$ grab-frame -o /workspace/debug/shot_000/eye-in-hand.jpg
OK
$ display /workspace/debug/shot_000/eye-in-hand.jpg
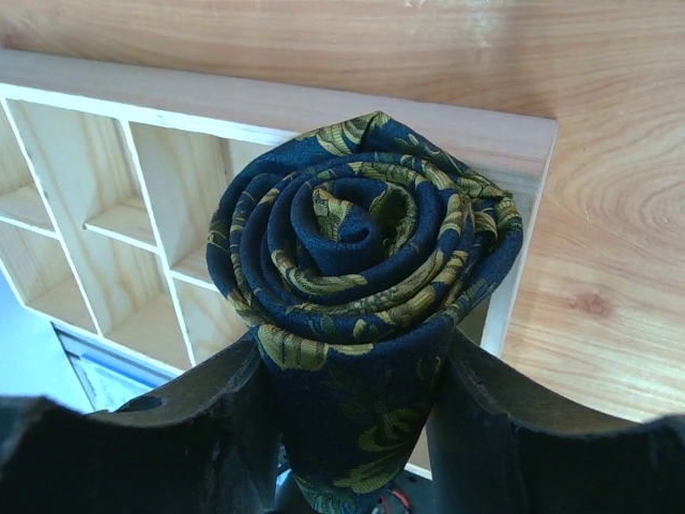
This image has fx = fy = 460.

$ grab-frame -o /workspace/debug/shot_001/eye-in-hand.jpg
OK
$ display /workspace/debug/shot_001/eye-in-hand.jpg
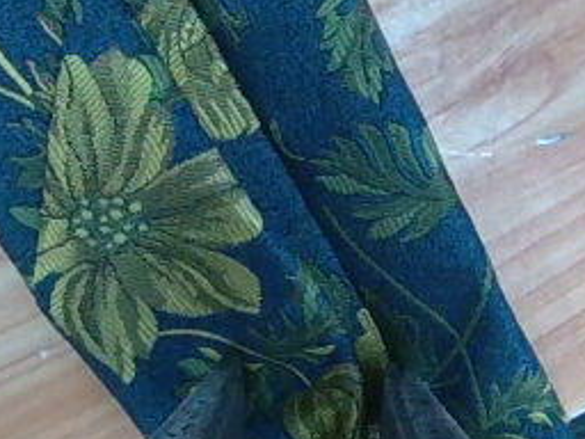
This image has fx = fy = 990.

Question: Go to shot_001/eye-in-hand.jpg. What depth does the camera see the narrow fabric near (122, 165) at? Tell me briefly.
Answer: Depth: 13.6 cm.

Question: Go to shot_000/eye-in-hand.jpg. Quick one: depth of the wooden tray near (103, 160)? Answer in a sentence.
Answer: It's about 26.0 cm away.

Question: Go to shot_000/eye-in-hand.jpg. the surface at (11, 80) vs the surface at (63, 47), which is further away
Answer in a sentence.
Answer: I think the surface at (63, 47).

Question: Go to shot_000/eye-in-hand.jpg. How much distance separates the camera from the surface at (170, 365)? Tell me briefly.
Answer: Close to 27.4 cm.

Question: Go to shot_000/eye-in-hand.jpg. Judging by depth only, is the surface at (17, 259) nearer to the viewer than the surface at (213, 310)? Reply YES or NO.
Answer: NO

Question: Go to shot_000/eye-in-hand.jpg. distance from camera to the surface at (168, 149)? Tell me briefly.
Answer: Around 20.4 cm.

